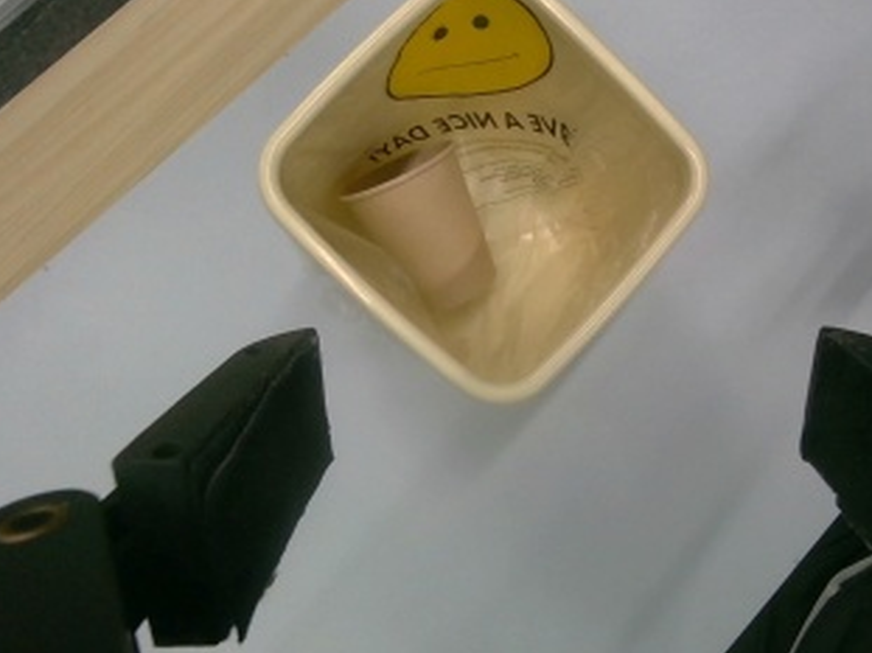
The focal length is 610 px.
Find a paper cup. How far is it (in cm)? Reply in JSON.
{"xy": [424, 225], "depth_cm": 32.5}
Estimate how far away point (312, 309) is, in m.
0.391
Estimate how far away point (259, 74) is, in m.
0.414
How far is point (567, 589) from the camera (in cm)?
40.7
